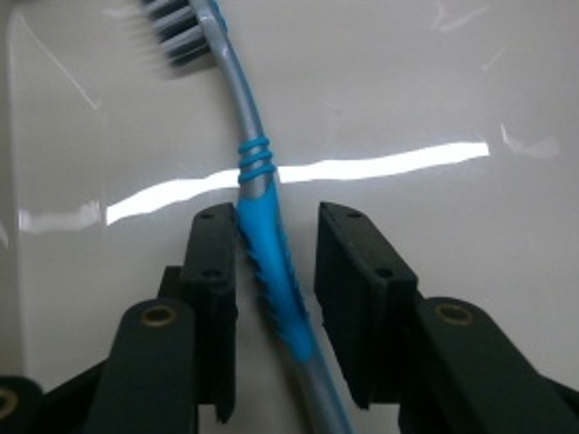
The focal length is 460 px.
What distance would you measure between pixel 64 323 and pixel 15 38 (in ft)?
0.261

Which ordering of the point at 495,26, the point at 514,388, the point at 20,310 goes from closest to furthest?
the point at 514,388 → the point at 20,310 → the point at 495,26

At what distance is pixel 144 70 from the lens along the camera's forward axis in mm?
122

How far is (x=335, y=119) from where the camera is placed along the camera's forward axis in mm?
122

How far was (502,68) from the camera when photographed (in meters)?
0.130

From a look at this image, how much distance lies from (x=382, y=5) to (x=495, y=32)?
32mm

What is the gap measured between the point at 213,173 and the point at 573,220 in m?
0.094

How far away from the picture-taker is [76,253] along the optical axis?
0.370 feet

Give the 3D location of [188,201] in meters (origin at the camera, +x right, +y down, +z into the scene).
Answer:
(-0.026, -0.004, 0.116)

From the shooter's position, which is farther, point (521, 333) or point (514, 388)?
point (521, 333)

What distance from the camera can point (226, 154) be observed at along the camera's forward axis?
11.8 centimetres

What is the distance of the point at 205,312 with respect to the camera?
2.68 inches

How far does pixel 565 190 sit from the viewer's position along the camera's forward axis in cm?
12.7

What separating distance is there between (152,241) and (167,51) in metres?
0.050

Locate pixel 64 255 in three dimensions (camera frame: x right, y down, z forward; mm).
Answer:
(-58, 10, 112)

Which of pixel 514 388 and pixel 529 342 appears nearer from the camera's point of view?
pixel 514 388

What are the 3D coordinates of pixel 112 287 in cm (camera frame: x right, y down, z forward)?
(-4.5, 1.8, 11.2)

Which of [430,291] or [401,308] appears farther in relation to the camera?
[430,291]

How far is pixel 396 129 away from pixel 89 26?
0.089 metres

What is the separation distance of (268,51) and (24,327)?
0.096 meters

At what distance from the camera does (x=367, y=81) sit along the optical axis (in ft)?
0.409

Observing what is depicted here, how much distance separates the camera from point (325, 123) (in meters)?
0.121

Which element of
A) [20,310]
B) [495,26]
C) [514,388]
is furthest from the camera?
[495,26]
